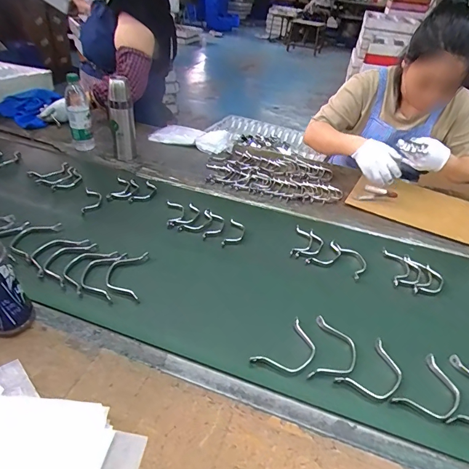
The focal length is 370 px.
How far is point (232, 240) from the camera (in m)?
0.866
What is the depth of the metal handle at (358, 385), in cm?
60.5
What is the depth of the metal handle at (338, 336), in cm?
63.4
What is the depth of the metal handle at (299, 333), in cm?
62.4
